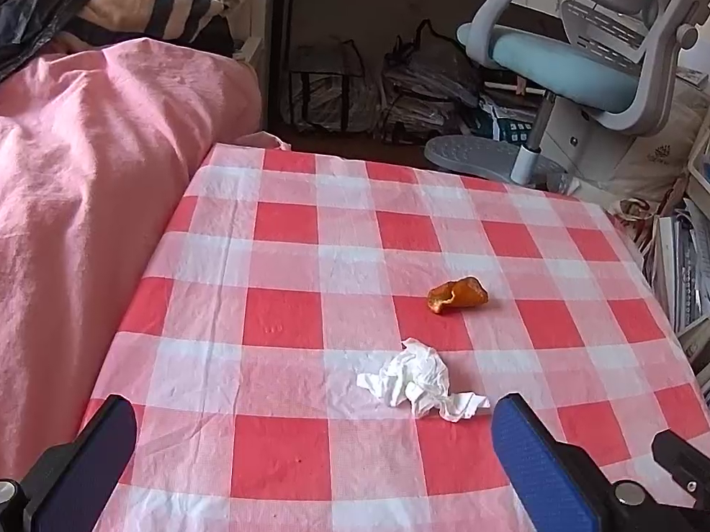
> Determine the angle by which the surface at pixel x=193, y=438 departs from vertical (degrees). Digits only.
90
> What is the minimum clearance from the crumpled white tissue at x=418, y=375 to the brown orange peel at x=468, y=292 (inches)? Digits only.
1.9
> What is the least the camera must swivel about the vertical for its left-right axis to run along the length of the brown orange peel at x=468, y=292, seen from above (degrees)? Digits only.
14
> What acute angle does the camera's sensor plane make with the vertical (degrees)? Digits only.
42
